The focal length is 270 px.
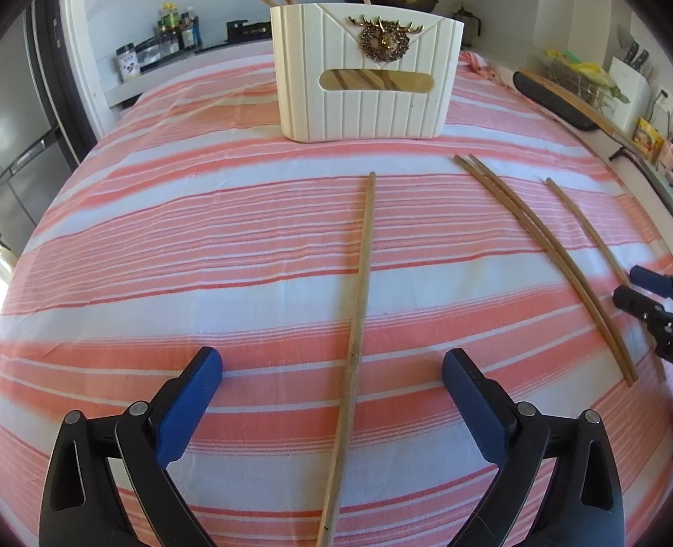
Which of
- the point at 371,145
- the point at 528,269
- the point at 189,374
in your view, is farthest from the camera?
the point at 371,145

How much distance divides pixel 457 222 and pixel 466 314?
0.065m

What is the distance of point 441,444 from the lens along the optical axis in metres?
0.089

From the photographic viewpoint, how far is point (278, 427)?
0.308ft

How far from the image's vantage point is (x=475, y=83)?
0.406 meters

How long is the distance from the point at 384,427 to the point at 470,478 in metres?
0.046

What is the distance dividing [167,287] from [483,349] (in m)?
0.167

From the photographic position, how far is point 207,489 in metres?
0.074

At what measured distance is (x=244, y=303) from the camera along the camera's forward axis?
0.413 feet

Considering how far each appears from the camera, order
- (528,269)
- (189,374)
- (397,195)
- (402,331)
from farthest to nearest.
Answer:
1. (397,195)
2. (528,269)
3. (402,331)
4. (189,374)

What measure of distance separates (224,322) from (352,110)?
187mm

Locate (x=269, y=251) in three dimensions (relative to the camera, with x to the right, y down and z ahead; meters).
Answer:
(-0.036, -0.012, 0.144)

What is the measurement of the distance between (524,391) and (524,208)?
0.140 metres

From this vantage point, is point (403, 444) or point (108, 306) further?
point (108, 306)

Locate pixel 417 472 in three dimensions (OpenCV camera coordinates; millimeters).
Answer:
(32, 78, 82)

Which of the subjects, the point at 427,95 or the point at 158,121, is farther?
the point at 158,121

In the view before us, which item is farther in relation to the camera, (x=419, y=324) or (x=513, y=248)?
(x=513, y=248)

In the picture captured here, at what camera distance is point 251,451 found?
0.285 ft

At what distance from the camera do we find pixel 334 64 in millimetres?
160

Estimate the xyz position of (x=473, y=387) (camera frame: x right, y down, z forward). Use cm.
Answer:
(4.7, 3.9, 7.9)

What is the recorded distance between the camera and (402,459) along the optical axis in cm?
8.6

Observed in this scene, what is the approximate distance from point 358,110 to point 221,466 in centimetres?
25.0

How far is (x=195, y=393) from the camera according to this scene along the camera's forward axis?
0.082 metres
